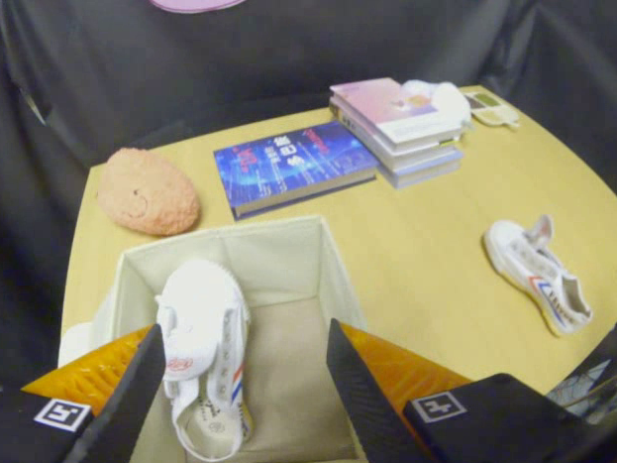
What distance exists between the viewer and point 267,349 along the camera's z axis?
1.151 ft

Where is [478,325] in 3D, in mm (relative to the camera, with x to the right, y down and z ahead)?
(234, 145, 378)

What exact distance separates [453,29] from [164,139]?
0.93 meters

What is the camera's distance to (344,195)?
20.91 inches

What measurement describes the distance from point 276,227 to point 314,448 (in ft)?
0.90

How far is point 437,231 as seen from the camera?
19.14 inches

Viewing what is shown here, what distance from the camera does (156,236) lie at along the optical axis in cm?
47.0

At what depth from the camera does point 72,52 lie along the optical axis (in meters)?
0.46

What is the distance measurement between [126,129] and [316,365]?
0.73 meters

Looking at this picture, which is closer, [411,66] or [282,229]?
[282,229]

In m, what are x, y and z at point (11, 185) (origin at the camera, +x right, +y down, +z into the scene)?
(-0.632, -0.103, 0.477)

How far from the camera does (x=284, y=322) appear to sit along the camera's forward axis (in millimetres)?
372

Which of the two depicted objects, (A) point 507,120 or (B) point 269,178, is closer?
(B) point 269,178

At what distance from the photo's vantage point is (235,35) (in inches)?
23.44

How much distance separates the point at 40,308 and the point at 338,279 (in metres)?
0.74

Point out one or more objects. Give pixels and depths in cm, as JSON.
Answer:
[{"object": "open beige fabric storage box", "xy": [299, 249], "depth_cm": 31.3}, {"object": "orange-pink lumpy cushion", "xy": [147, 193], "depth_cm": 42.2}, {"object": "blue book", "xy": [292, 167], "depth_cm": 52.3}]

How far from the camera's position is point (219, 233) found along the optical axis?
280mm

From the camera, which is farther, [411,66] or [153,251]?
[411,66]
